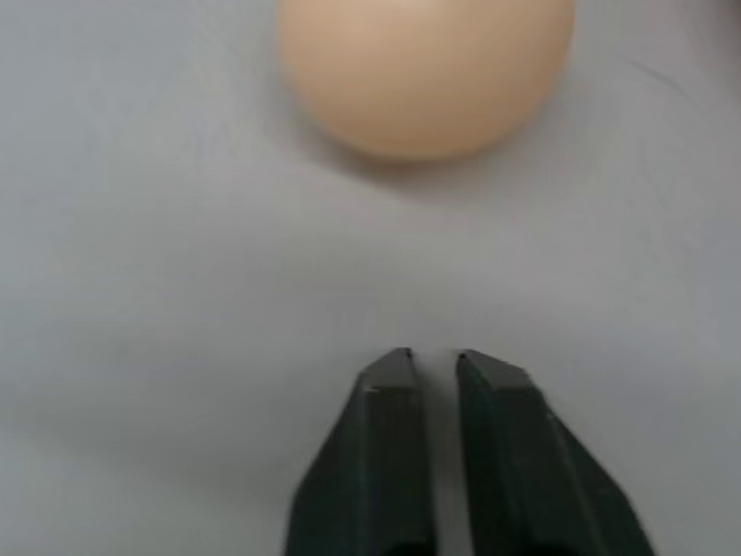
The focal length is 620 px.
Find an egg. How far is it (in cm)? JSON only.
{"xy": [418, 60], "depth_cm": 7.6}
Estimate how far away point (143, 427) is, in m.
0.092
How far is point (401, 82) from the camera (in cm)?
7.9
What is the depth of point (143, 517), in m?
0.089
